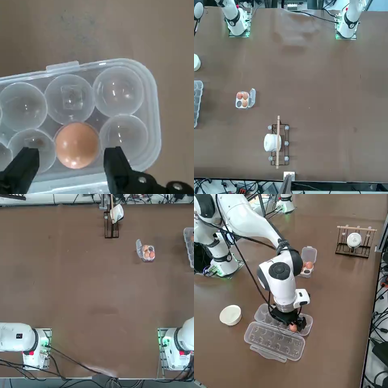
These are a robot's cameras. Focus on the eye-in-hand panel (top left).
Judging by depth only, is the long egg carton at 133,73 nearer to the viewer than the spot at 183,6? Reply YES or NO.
YES
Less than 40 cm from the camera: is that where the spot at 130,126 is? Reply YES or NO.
YES
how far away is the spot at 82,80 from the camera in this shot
roughly 16.3 cm
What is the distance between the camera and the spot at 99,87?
roughly 16.9 cm
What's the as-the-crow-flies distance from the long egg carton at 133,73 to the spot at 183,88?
roughly 7.4 cm
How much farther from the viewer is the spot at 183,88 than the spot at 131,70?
roughly 3.9 cm
